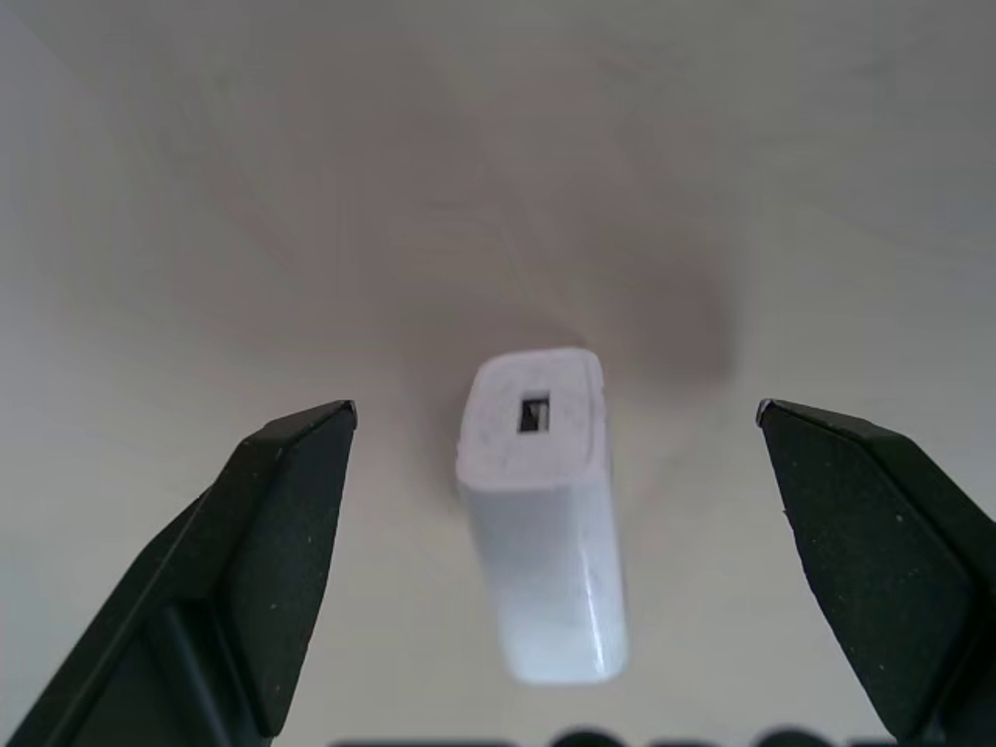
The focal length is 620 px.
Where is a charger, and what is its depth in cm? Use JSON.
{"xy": [543, 505], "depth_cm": 9.5}
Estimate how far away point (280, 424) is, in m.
0.085
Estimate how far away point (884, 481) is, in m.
0.070
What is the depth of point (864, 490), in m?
0.074
